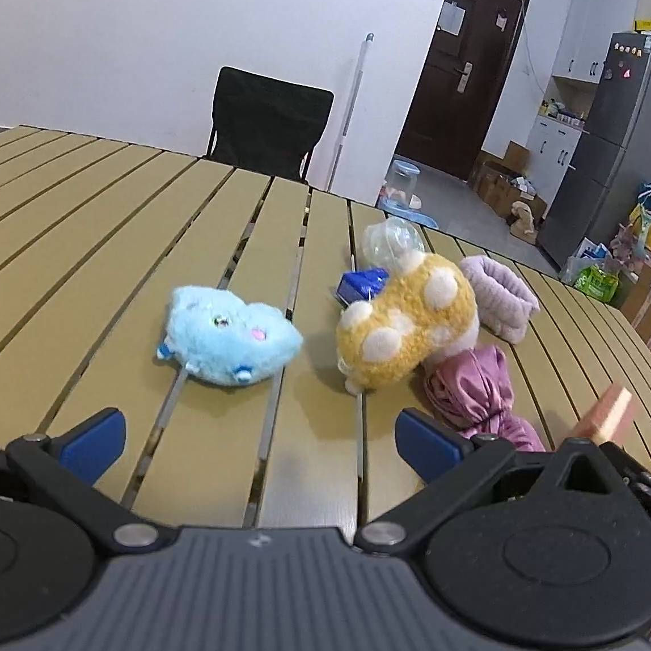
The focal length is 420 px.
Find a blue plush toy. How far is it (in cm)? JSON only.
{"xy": [224, 339], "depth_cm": 24.3}
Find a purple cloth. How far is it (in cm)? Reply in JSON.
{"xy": [469, 388], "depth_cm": 25.4}
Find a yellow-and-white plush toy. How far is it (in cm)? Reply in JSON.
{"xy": [422, 316], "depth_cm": 24.7}
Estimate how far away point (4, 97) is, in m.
1.73
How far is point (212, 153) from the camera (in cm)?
129.7
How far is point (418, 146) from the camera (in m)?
3.66
